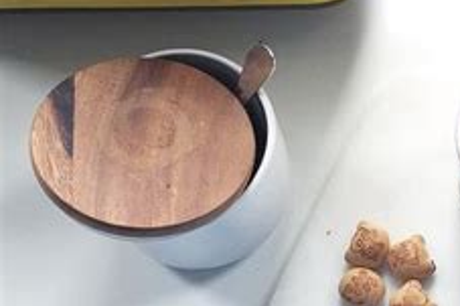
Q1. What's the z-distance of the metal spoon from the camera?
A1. It's about 835 mm away.

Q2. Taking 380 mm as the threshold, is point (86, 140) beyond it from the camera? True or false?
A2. true

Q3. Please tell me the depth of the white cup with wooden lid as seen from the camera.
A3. It's about 817 mm away.

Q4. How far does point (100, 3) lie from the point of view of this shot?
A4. Around 914 mm.

